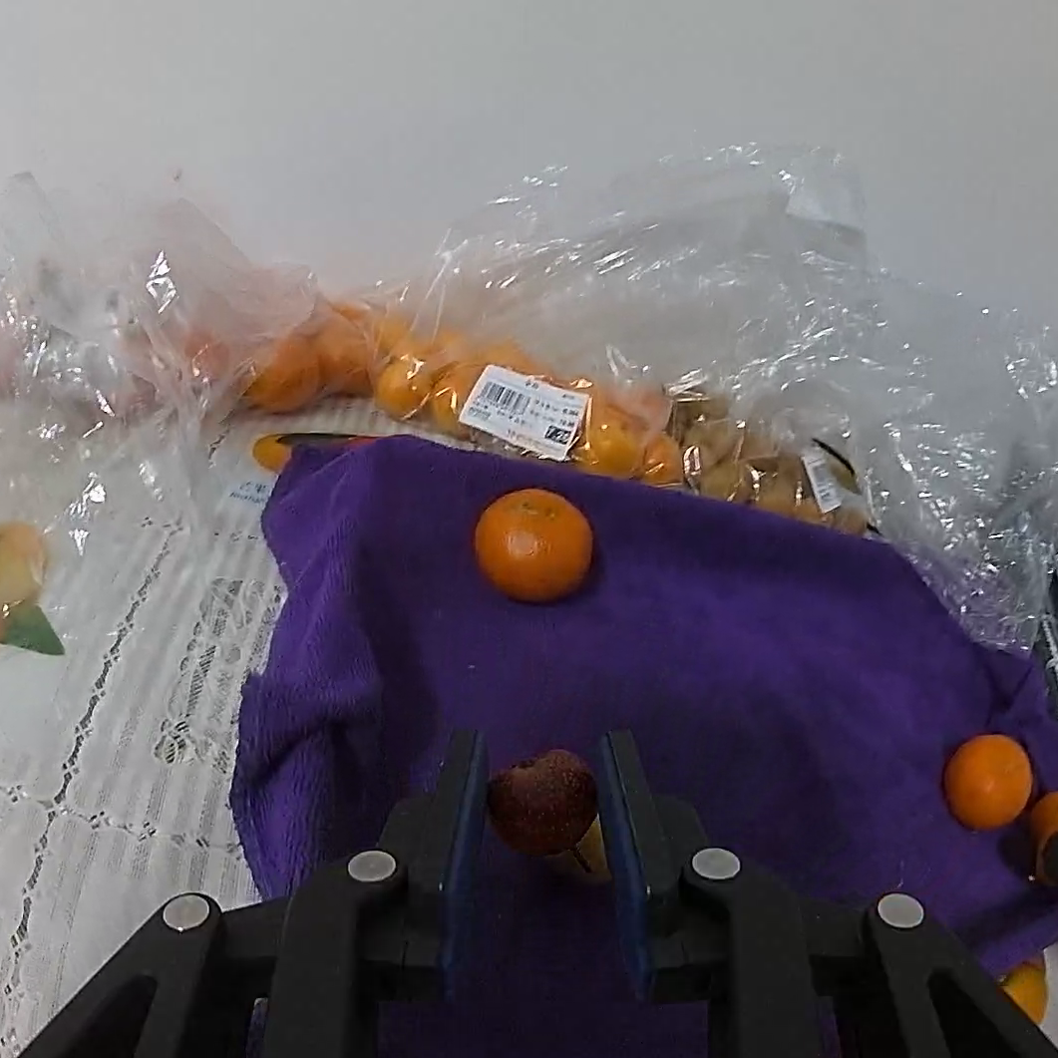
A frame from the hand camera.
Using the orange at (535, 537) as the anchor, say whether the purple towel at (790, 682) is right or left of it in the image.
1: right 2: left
1
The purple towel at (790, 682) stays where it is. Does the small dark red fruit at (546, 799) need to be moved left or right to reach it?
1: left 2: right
2
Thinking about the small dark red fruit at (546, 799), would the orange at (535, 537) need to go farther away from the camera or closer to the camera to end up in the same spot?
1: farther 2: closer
2
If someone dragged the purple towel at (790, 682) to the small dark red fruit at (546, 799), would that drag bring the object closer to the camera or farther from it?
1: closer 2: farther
1
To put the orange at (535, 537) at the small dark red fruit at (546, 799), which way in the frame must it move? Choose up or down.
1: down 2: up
1
